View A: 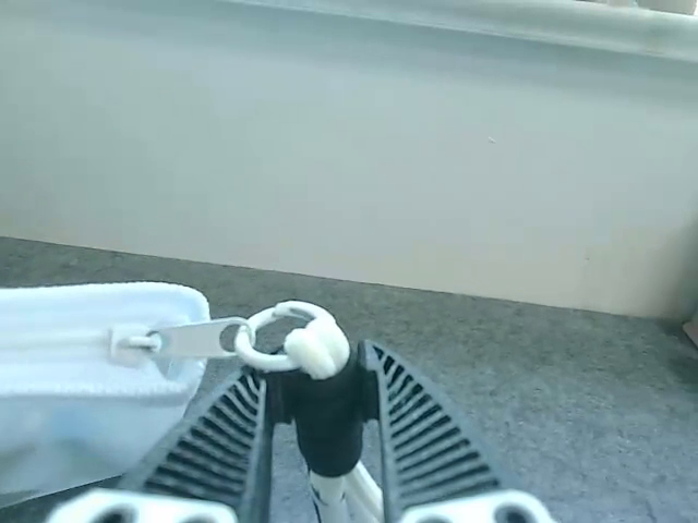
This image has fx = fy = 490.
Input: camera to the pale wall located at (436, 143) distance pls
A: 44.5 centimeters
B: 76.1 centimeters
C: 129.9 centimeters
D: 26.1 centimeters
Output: A: 44.5 centimeters
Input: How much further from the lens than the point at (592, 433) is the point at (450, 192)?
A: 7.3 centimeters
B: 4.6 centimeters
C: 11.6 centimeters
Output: C: 11.6 centimeters
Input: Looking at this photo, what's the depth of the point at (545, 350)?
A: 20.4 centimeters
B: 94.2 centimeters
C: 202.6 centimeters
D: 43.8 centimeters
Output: D: 43.8 centimeters
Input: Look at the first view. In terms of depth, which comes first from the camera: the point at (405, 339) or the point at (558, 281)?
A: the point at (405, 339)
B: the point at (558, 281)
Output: A: the point at (405, 339)
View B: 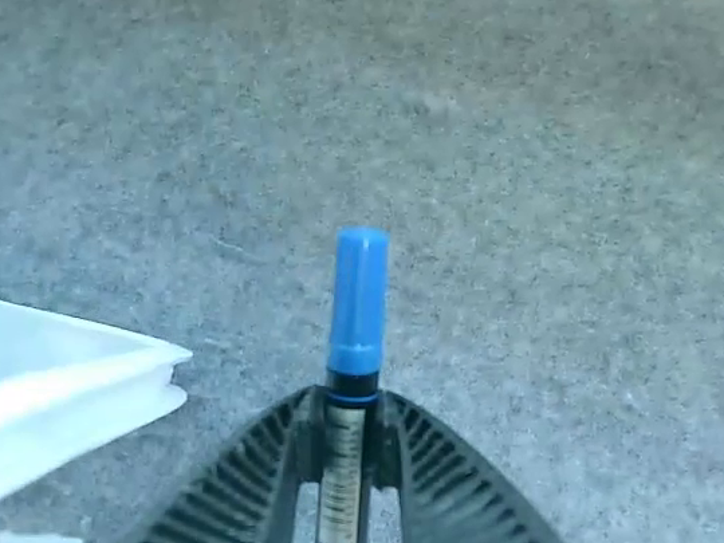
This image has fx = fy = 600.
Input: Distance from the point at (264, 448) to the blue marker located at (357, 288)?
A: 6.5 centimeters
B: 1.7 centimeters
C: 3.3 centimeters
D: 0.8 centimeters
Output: C: 3.3 centimeters
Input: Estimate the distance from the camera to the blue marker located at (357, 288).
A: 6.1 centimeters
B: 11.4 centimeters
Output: B: 11.4 centimeters
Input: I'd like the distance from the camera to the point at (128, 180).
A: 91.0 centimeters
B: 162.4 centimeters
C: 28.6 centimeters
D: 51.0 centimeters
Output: C: 28.6 centimeters
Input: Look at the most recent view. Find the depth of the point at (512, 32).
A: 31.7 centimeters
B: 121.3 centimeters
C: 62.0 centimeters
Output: A: 31.7 centimeters
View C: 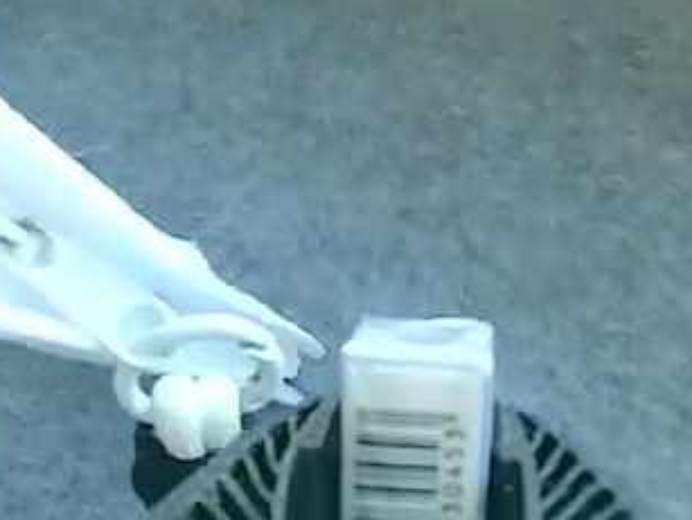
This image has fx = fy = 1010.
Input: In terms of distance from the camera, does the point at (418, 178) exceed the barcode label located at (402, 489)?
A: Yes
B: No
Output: A: Yes
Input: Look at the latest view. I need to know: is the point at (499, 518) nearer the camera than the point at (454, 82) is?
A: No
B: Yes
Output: B: Yes
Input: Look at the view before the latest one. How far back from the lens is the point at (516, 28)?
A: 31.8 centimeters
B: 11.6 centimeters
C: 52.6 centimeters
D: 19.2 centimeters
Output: A: 31.8 centimeters
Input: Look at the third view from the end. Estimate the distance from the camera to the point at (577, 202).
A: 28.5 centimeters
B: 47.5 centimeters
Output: B: 47.5 centimeters
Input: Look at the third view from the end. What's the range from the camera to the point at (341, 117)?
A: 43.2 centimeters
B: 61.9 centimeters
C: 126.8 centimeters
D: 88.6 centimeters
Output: A: 43.2 centimeters
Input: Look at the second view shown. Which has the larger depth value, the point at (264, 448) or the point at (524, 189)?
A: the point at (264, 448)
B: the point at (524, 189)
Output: B: the point at (524, 189)
